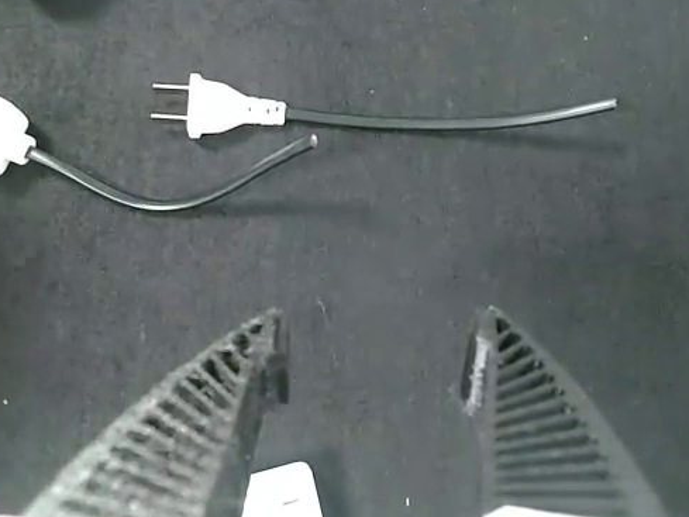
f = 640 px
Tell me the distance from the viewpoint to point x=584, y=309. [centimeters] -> About 25.1 centimeters.
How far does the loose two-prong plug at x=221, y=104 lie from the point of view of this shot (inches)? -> About 9.8 inches.
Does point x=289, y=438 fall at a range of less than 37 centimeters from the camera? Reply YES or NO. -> YES.
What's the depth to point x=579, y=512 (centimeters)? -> About 8.4 centimeters.
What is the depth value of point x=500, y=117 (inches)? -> About 10.3 inches.
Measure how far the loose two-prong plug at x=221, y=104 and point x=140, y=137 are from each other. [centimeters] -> About 3.6 centimeters.
